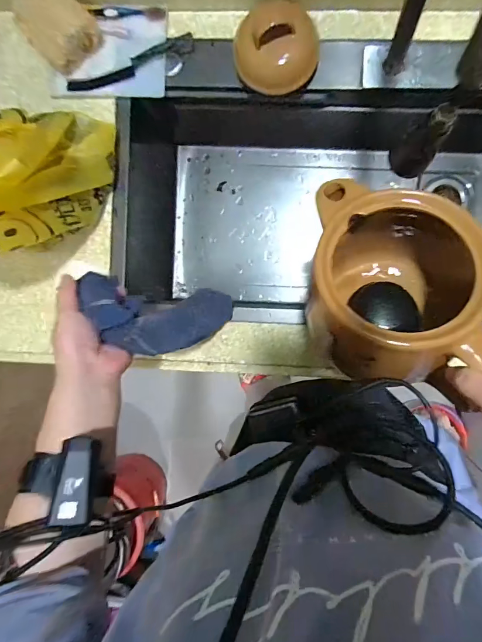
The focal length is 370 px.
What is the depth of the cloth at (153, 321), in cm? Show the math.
Edges: (76, 295), (231, 319)
Actual size ≈ 21.6 cm
Size in pixels = sqrt((231 - 76)^2 + (319 - 295)^2) = 157 px
Distance from the camera = focal length * actual size / size in pixels = 370 * 21.6 / 157 = 50.9 cm
